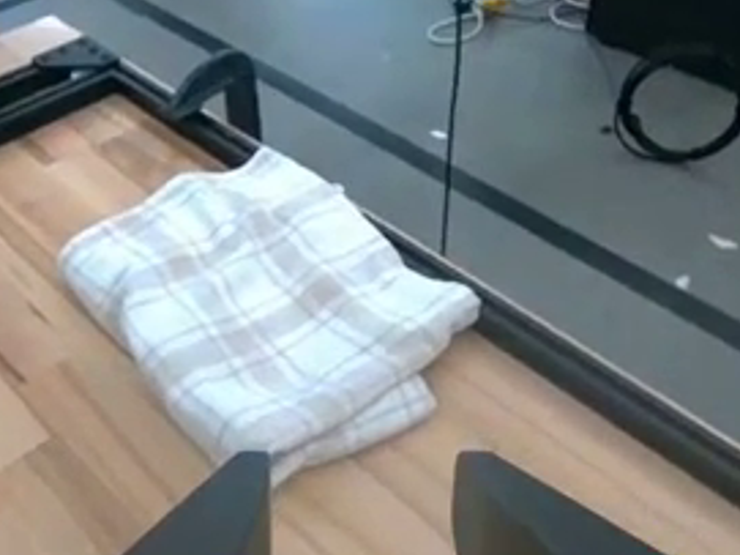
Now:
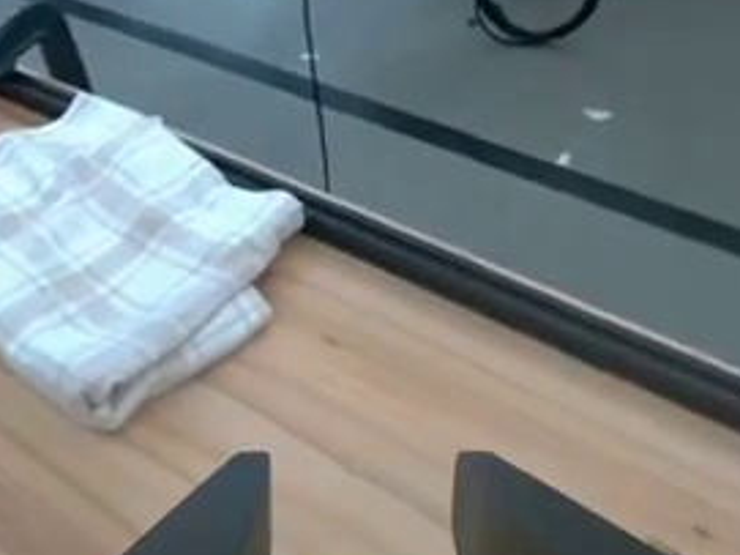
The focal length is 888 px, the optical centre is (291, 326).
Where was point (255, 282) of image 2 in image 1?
[422, 372]
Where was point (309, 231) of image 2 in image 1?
[480, 329]
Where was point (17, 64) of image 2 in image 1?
[203, 107]
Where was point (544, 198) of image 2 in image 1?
[658, 318]
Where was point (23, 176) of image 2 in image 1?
[201, 220]
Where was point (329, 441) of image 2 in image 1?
hidden
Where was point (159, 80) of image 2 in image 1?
[294, 135]
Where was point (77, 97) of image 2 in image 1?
[260, 149]
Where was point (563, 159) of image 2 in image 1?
[682, 282]
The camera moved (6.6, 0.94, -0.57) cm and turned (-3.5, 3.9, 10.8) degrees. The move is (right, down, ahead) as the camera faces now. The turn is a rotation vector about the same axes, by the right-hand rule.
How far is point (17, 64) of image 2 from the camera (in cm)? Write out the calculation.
Match in image 1: (203, 107)
Lens distortion: small
Corrected for the turn = (203, 107) rotated by (3.5, -3.9, -10.8) degrees = (94, 73)
Shift in x = 94 - 17 = 77 px
Pixels from centre = 94 - 291 = -197 px
Depth = (focal length · move right - pixels from centre · move ahead) / shift = (888 · 6.6 - (-197) · (-0.57)) / 77 = (5860.8 - 112.29) / 77 = 5748.51 / 77 = 74.7 cm
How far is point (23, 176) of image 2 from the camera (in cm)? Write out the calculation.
Match in image 1: (201, 220)
Lens distortion: small
Corrected for the turn = (201, 220) rotated by (3.5, -3.9, -10.8) degrees = (115, 188)
Shift in x = 115 - 23 = 92 px
Pixels from centre = 115 - 291 = -176 px
Depth = (focal length · move right - pixels from centre · move ahead) / shift = (888 · 6.6 - (-176) · (-0.57)) / 92 = (5860.8 - 100.32) / 92 = 5760.48 / 92 = 62.6 cm
